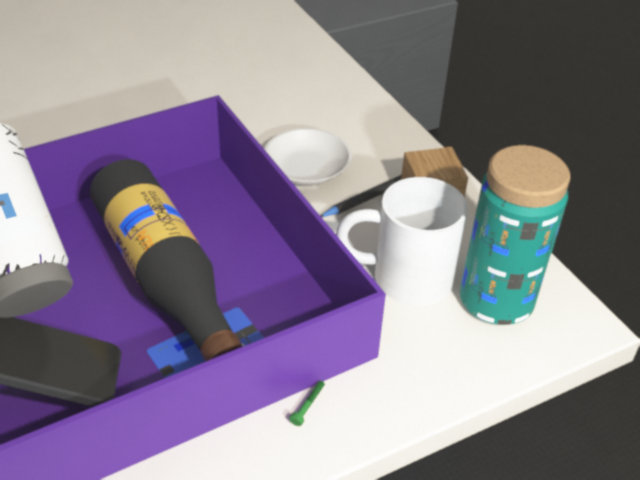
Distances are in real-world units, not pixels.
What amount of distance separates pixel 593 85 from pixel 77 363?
2.164m

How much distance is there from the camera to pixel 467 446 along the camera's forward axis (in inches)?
61.22

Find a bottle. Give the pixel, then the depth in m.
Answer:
[162,253], 0.676 m

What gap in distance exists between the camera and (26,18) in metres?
1.066

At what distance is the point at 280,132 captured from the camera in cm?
90.5

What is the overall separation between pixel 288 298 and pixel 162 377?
0.129 metres

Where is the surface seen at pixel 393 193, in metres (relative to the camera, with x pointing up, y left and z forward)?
(0.039, -0.062, 0.714)

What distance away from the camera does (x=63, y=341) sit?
63.0 cm

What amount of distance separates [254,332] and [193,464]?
128mm

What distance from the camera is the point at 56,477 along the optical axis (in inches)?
22.41

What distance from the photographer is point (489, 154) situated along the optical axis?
2208 mm

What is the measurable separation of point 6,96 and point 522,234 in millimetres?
606

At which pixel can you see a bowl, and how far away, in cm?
(309, 155), 87.0 cm

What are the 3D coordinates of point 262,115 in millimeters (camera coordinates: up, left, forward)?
(137, 63, 927)

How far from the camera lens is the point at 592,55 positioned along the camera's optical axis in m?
2.591

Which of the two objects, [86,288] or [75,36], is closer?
[86,288]

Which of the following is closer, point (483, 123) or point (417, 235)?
point (417, 235)

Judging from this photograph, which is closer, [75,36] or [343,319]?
[343,319]

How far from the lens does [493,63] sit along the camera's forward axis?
2.540 meters
